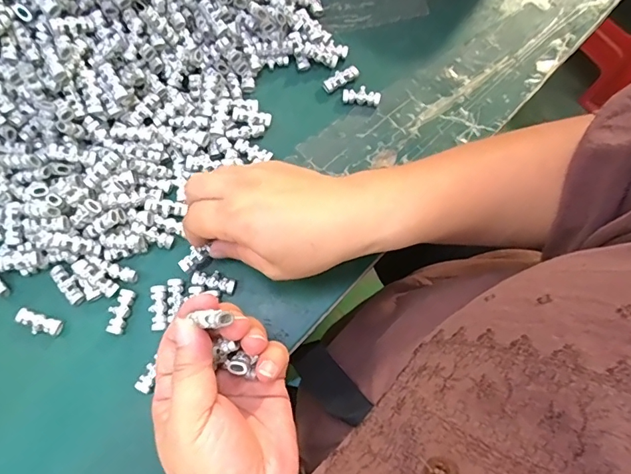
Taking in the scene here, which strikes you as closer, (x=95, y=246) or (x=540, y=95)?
(x=95, y=246)

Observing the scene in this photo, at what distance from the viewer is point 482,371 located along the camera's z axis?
0.673ft

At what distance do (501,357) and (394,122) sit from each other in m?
0.21

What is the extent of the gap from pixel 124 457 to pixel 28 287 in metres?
0.13

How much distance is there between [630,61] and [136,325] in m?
1.28

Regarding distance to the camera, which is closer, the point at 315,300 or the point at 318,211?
the point at 318,211

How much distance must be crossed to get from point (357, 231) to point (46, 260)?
0.22 m

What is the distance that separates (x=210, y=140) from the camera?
339 millimetres

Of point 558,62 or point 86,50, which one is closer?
point 86,50

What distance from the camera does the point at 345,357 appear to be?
1.254 feet

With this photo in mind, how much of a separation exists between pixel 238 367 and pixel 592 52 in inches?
48.96

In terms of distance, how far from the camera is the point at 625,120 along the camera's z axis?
0.28 meters

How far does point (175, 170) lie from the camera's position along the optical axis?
0.33 m

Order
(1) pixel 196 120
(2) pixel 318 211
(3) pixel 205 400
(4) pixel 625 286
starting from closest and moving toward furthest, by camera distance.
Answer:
(4) pixel 625 286
(3) pixel 205 400
(2) pixel 318 211
(1) pixel 196 120

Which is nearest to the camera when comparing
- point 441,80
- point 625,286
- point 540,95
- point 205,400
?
point 625,286

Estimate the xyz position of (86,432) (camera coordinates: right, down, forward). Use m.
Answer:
(-0.147, 0.125, 0.282)

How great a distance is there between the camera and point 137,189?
32.7 centimetres

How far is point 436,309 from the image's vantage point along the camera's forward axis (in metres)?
0.33

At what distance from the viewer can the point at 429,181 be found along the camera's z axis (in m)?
0.28

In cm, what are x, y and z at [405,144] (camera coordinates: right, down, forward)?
(7.1, -7.3, 35.6)

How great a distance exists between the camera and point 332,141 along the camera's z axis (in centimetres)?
35.4

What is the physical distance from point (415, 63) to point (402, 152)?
0.08m

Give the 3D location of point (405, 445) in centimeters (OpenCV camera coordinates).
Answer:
(4.1, 9.5, 20.5)
